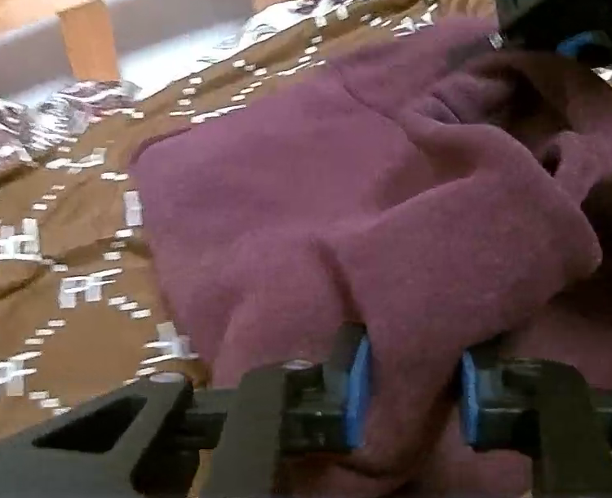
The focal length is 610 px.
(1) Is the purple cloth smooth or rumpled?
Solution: Rumpled, with loose folds
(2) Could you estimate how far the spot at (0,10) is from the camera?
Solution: 46.8 cm
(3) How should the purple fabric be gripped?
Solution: Pinch a fold of the soft fabric gently between the fingers and lift slowly so it doesn't slip or snag.
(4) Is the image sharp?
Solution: No, it is rather soft and blurry, with little fine detail.
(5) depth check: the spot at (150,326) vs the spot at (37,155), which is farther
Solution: the spot at (37,155)
